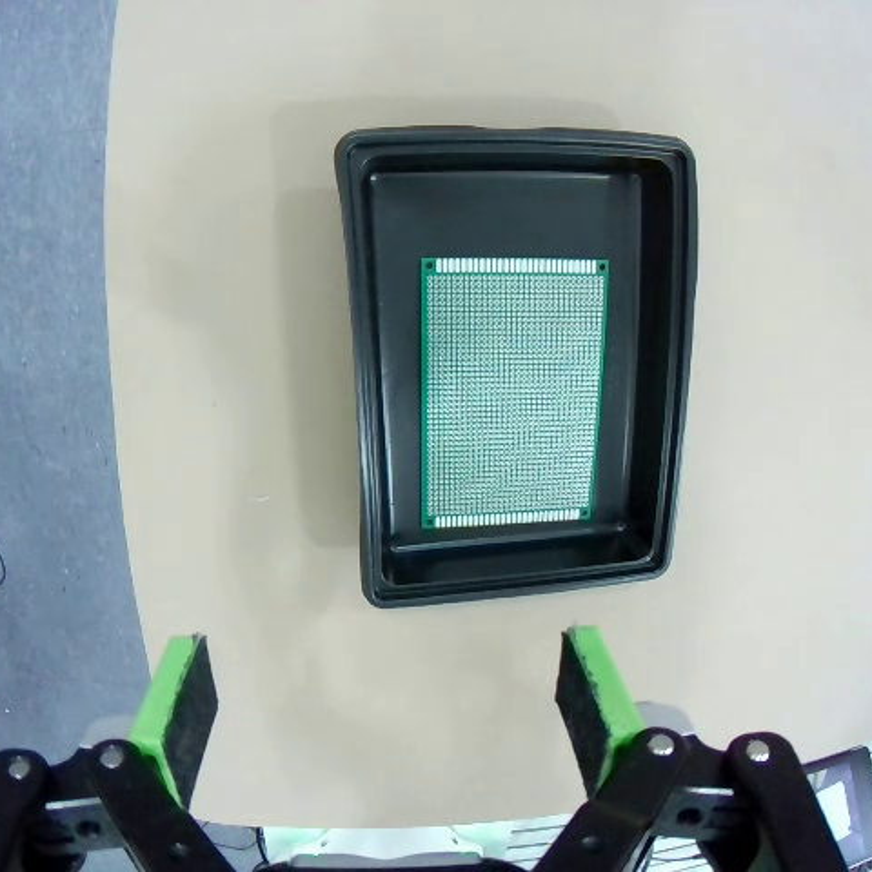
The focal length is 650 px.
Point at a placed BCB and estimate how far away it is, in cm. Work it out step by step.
Position in the image: (513, 391)
Edges: (422, 393), (602, 393)
Span in the image = 602 - 422 = 180 px
Real span ≈ 8.0 cm
Distance = focal length × real span / span in the image = 650 × 8.0 / 180 = 28.9 cm
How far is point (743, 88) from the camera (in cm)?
23.3
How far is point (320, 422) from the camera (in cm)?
27.5
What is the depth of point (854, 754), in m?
0.589
